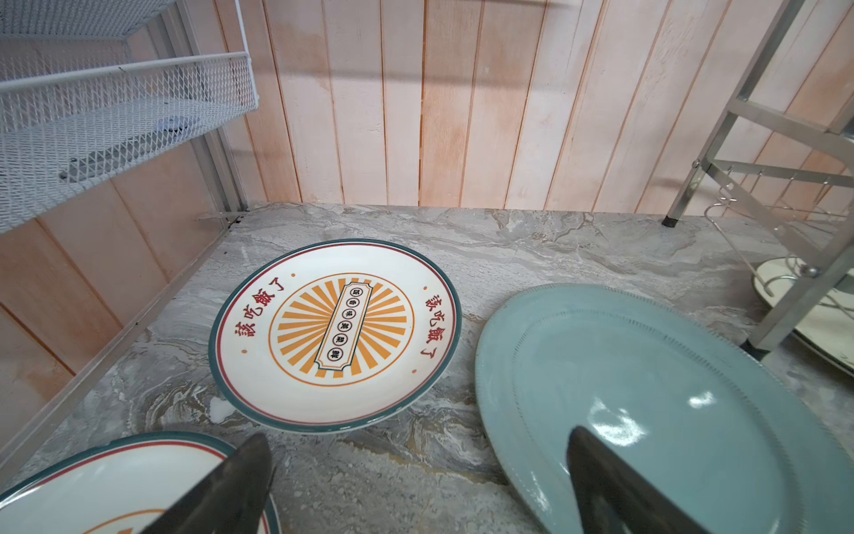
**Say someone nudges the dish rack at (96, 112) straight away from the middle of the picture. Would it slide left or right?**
left

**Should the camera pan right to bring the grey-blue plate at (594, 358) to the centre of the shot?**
yes

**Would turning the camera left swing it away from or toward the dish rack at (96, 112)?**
toward

